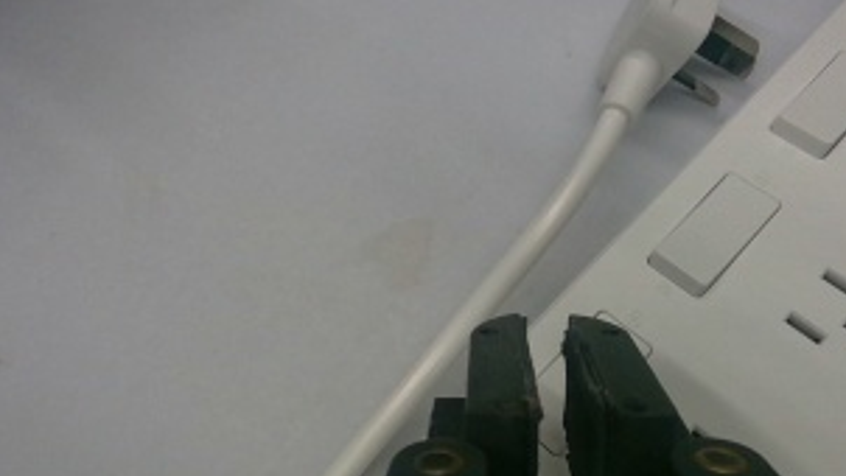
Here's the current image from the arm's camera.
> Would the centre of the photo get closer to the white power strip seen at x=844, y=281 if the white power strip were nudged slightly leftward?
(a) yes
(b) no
a
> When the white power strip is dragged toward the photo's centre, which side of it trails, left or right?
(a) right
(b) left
a
